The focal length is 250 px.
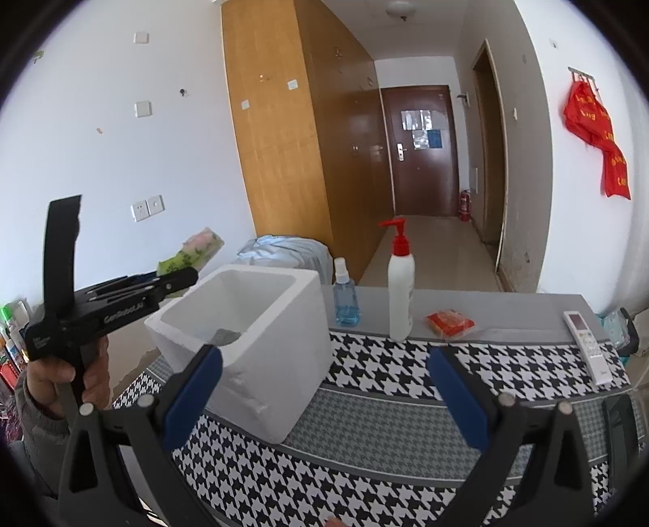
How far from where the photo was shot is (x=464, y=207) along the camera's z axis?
303.0cm

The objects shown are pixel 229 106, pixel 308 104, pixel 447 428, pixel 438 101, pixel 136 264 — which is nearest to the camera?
pixel 447 428

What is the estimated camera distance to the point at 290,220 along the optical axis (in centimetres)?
156.1

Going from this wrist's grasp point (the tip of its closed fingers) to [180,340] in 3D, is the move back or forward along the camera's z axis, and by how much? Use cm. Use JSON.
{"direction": "forward", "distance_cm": 8.4}

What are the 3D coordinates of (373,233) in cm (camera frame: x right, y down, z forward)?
(48.7, -42.6, 245.5)

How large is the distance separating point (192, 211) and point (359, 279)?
4.665ft

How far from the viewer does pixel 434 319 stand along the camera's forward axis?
39.7 cm

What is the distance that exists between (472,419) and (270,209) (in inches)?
64.64

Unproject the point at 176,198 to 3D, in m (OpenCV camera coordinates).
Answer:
(-0.774, -0.401, 1.081)

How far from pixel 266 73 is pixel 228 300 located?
1.473 m

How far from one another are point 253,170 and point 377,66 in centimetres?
293.7

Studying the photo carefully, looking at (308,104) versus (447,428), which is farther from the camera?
(308,104)

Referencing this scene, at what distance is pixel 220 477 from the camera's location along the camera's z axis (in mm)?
208

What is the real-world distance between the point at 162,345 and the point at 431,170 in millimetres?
3757

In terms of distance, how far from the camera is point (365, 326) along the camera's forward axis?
0.442 metres

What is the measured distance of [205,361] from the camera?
0.090 m

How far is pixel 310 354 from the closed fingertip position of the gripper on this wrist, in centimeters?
18.6

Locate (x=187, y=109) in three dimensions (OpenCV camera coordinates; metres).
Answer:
(-0.777, -0.937, 1.003)

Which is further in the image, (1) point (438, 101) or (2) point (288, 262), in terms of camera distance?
(1) point (438, 101)

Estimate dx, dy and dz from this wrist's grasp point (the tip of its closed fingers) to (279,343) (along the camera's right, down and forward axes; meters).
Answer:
(-0.047, 0.031, 0.112)

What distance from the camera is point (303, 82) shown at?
1.077m

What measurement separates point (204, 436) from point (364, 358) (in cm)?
27.3

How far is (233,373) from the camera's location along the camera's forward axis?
18.7 cm

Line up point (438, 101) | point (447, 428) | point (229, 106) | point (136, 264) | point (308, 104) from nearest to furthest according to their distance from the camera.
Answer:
point (447, 428) → point (136, 264) → point (308, 104) → point (229, 106) → point (438, 101)

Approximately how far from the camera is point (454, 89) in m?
2.387

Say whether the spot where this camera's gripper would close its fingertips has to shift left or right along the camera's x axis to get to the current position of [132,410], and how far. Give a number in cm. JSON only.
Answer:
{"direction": "left", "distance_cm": 6.5}

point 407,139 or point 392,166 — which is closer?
point 407,139
